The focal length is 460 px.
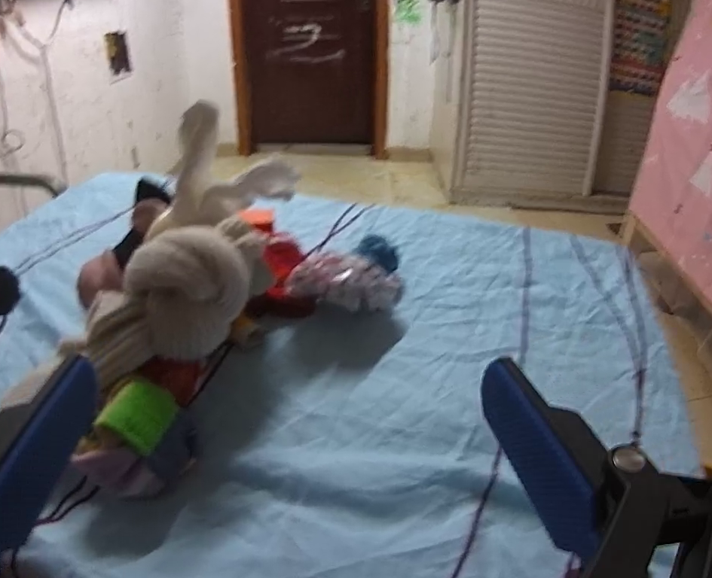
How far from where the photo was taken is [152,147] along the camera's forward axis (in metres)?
2.057

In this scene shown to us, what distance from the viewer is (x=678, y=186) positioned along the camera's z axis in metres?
1.307

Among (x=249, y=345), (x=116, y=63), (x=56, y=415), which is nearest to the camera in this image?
(x=56, y=415)

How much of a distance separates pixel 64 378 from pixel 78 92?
171.2 cm

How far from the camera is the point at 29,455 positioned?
2.56 inches

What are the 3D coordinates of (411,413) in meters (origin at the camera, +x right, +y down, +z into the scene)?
(0.030, 0.064, 0.232)

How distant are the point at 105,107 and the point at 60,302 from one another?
1.659 metres

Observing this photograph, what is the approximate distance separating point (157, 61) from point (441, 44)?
1451mm

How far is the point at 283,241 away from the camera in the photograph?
13.01 inches

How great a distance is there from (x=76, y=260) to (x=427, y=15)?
8.027ft

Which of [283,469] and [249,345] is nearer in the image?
[283,469]

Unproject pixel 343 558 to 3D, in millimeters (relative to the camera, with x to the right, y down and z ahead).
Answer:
(-1, 109, 164)

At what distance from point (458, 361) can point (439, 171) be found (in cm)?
229.5

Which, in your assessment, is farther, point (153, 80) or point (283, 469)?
point (153, 80)

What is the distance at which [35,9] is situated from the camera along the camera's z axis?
982 mm

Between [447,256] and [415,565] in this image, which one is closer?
[415,565]

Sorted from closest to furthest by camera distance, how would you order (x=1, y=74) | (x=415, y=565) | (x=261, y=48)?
1. (x=415, y=565)
2. (x=1, y=74)
3. (x=261, y=48)

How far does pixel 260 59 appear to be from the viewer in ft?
7.882

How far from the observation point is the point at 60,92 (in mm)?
1229

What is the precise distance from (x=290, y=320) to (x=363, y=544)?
15.4 cm

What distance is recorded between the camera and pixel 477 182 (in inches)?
84.66

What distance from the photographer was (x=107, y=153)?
5.325 ft

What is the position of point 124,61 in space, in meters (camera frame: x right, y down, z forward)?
(-0.975, -0.970, 1.634)
